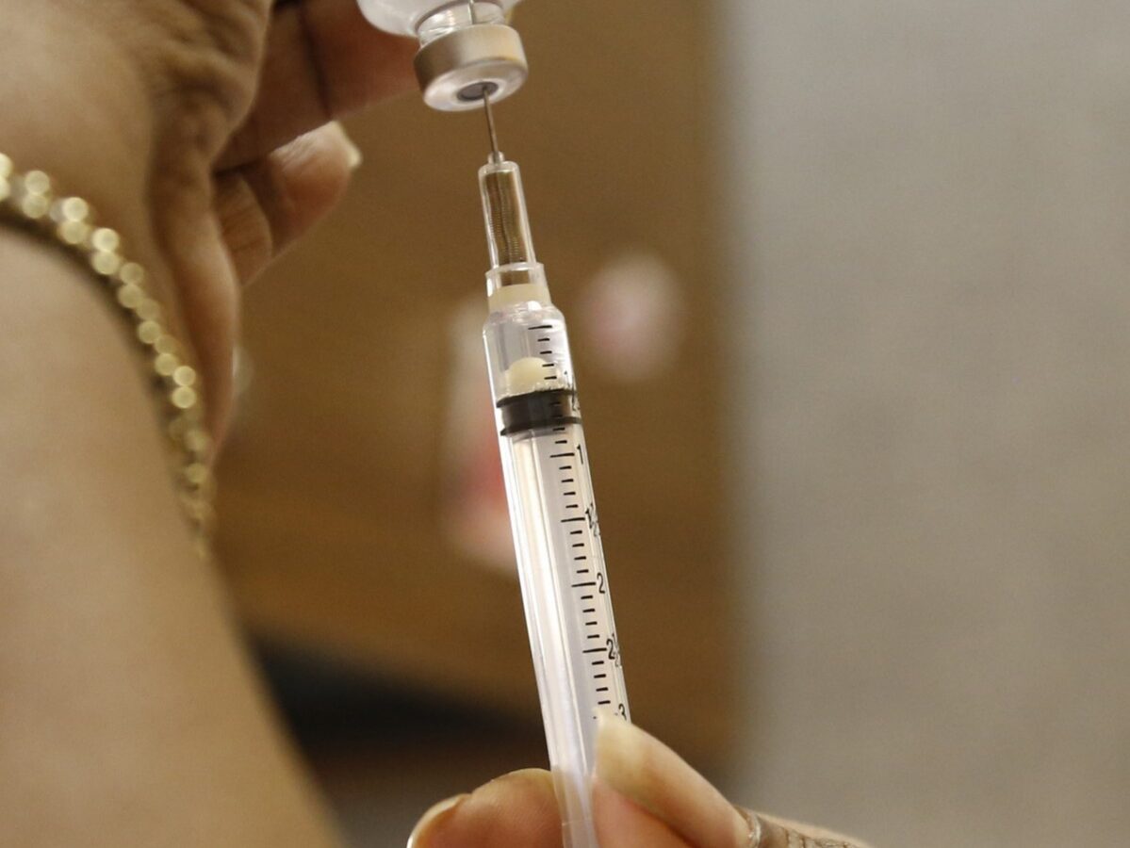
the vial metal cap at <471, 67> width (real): 1.4 centimetres
